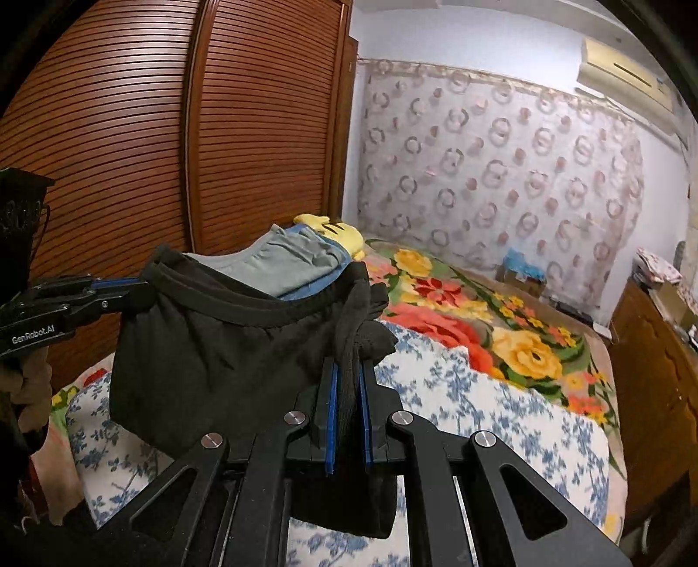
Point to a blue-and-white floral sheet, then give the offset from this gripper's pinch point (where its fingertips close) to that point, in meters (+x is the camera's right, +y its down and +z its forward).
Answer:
(480, 393), offset (0.184, 0.092, 0.203)

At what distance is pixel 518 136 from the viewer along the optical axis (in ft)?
4.25

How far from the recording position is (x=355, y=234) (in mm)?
1199

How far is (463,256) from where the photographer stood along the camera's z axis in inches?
73.62

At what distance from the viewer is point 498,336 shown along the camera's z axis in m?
0.86

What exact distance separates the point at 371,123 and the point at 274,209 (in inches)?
55.83

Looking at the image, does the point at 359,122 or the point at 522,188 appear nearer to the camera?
the point at 522,188

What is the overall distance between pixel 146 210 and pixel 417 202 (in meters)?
1.78

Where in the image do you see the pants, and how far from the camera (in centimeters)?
[210,349], 14.1 centimeters

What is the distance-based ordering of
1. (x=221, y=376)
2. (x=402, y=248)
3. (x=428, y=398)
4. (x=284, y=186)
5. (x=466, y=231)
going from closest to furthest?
(x=221, y=376) < (x=428, y=398) < (x=284, y=186) < (x=402, y=248) < (x=466, y=231)

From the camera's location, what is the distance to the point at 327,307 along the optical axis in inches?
6.12

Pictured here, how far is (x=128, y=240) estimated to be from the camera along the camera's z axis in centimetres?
55.5

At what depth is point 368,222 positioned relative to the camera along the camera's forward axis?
2199mm

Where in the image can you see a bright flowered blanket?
[458,314]

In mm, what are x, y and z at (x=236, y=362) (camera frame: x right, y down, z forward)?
(-63, 35, 144)

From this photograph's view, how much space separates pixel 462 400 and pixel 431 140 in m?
1.89

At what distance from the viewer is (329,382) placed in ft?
0.31

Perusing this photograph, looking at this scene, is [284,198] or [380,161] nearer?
[284,198]

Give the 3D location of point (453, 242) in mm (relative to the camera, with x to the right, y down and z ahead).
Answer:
(782, -429, 1878)

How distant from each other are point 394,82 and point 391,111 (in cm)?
26.5
